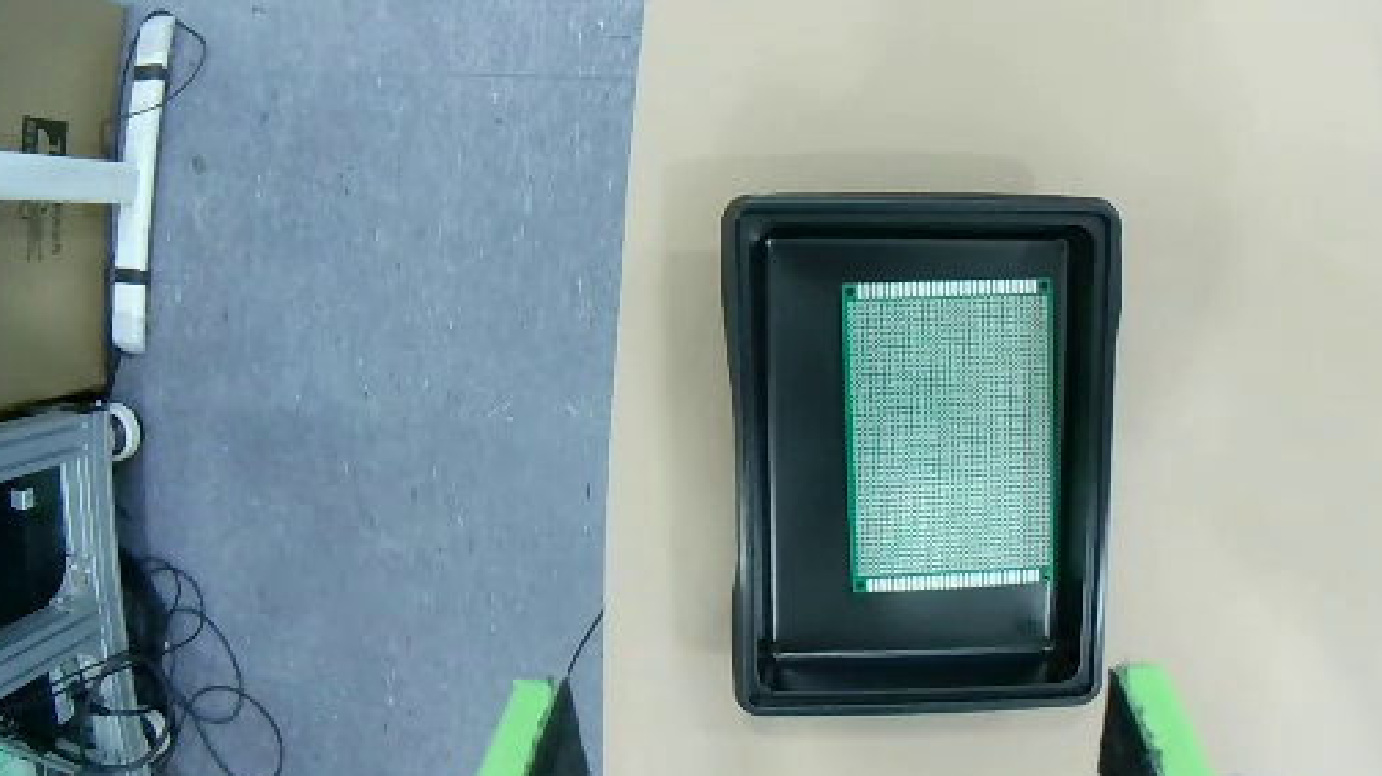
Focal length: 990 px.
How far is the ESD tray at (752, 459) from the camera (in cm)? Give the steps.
Actual span ≈ 18.8 cm
Edge pixels: (921, 196), (921, 711)
Apparent span = 711 − 196 = 515 px
Distance = focal length × actual span / apparent span = 990 × 18.8 / 515 = 36.1 cm
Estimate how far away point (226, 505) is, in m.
1.242
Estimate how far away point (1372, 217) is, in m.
0.371
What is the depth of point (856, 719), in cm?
39.0
